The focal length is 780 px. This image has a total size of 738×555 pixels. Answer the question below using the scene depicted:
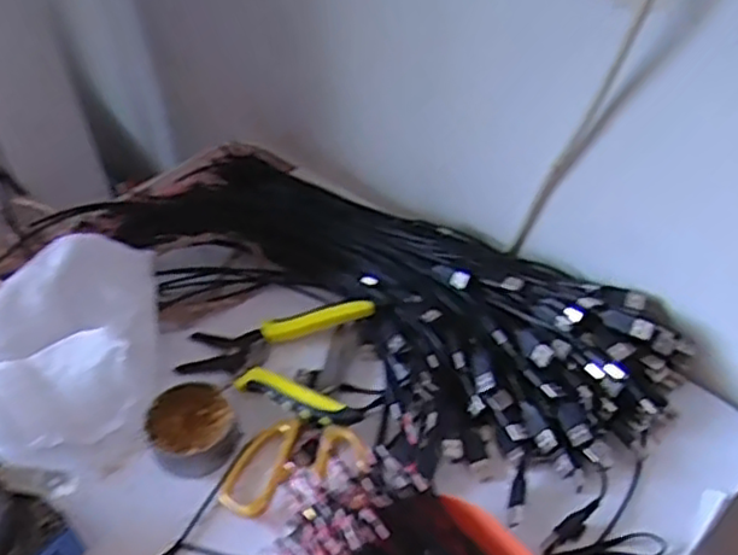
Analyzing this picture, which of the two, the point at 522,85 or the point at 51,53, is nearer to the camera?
the point at 522,85

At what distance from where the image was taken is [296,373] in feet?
1.935

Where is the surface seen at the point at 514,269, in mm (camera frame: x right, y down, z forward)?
(112, -6, 605)

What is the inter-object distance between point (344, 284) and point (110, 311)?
0.181m

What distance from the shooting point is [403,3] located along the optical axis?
585 mm

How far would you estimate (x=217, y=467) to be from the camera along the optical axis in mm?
536

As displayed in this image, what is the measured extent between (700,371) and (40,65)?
604mm

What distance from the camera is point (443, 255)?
62.9 cm

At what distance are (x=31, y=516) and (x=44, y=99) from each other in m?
0.395

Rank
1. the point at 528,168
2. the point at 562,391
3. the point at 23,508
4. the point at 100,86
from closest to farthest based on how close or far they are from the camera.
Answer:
the point at 23,508, the point at 562,391, the point at 528,168, the point at 100,86

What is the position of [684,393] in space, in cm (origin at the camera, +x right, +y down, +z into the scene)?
(22.3, 8.2, 55.3)

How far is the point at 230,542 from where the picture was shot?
1.635 feet

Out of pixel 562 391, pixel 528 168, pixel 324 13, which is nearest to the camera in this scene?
pixel 562 391

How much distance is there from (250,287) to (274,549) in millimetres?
232

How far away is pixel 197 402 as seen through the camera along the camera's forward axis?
564 millimetres

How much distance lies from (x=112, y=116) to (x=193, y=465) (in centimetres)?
65.9

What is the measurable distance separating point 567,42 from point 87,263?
36.1cm

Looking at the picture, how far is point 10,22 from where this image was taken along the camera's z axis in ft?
2.132

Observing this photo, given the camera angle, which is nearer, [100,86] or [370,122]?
[370,122]

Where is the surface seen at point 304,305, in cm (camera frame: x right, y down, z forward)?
(-5.2, 2.3, 63.5)

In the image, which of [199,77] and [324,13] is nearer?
[324,13]

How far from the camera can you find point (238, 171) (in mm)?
748

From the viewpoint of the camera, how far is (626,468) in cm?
51.4
